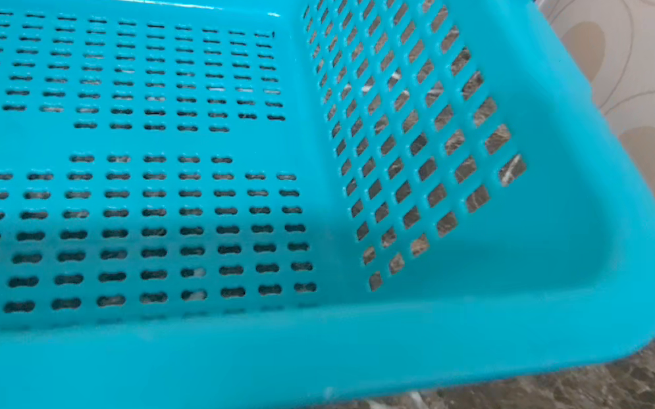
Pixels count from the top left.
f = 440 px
The camera sees the point at x=122, y=98 at a depth of 210 mm.
By my estimate, the point at x=92, y=160 is 184 mm from the camera.
Relative to the camera, the point at x=346, y=52 sits at a depth of 216 mm.
The point at x=603, y=207 is at a depth of 104 mm.
In this photo, of the point at x=526, y=57 and the point at x=115, y=111, the one closer to the camera is the point at x=526, y=57.
The point at x=144, y=26 sits 238 mm from the camera.
